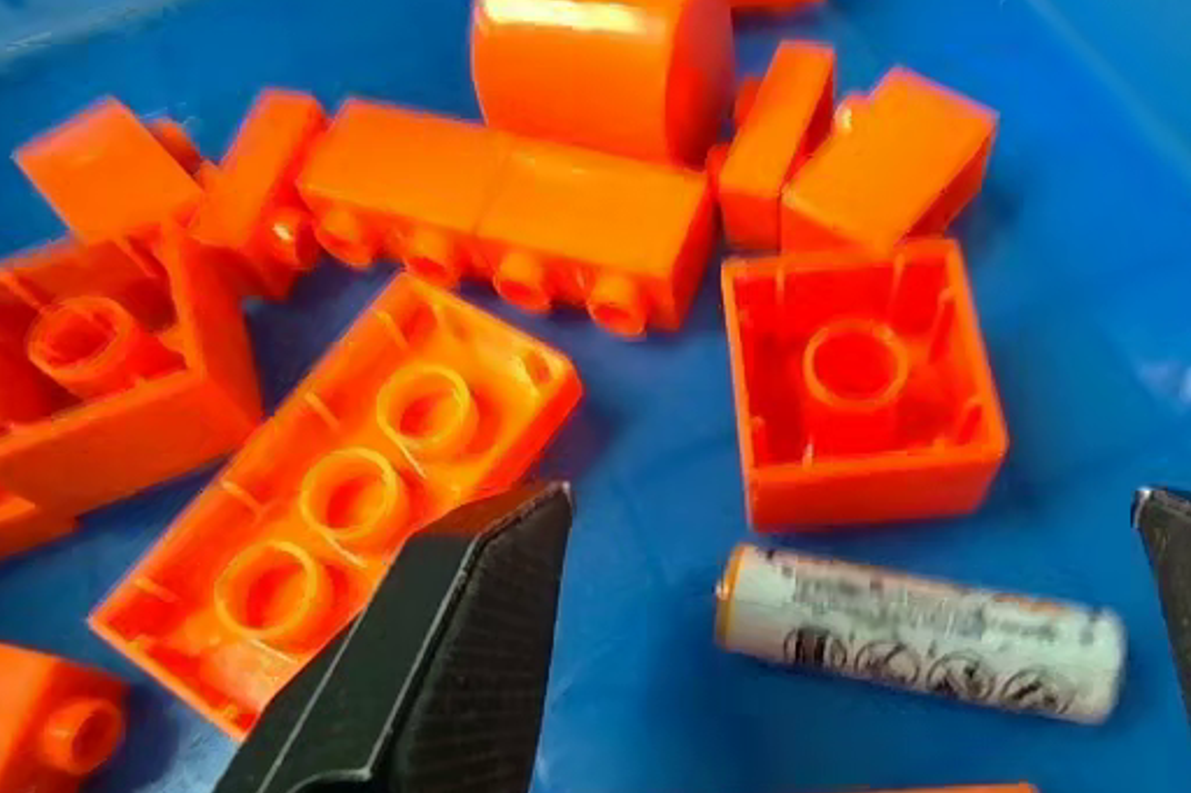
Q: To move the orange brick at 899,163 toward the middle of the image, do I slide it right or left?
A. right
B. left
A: B
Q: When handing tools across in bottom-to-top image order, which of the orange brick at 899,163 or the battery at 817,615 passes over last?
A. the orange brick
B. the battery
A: A
